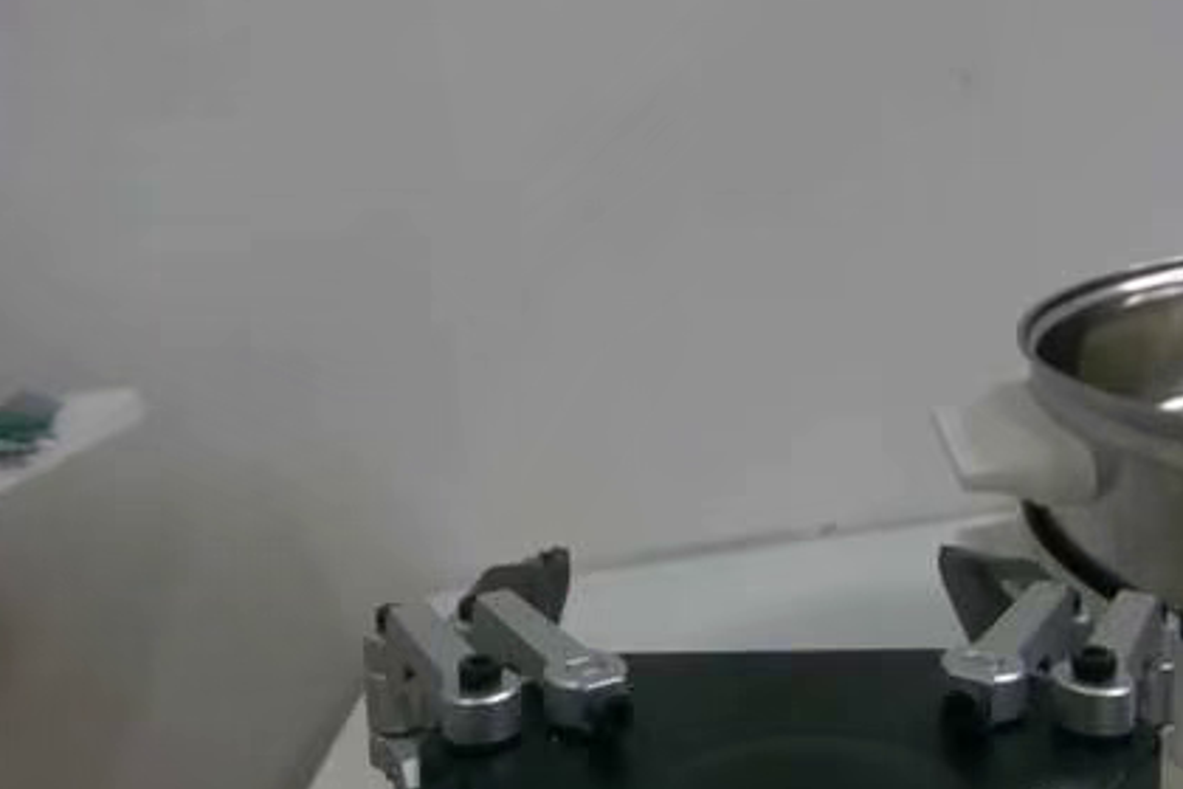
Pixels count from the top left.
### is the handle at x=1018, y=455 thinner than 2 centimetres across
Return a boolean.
false

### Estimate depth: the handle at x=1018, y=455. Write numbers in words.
thirty-two centimetres

